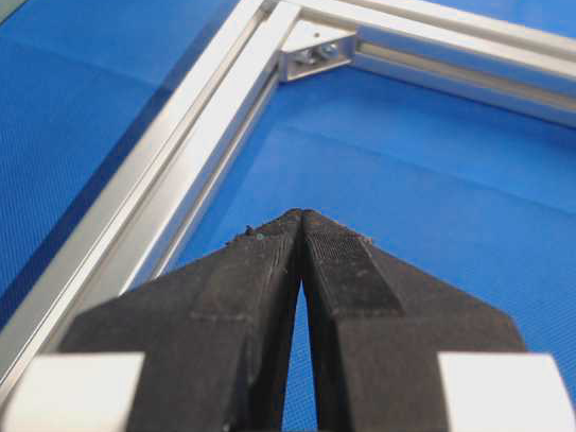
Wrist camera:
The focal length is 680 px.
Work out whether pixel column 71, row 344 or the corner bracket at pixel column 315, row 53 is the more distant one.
the corner bracket at pixel column 315, row 53
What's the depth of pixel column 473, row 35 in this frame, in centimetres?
32.0 centimetres
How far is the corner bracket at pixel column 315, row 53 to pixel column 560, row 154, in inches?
4.8 inches
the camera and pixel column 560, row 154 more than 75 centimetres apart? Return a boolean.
false
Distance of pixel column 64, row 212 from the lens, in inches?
10.6 inches
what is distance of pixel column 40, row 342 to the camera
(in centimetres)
21.1 centimetres
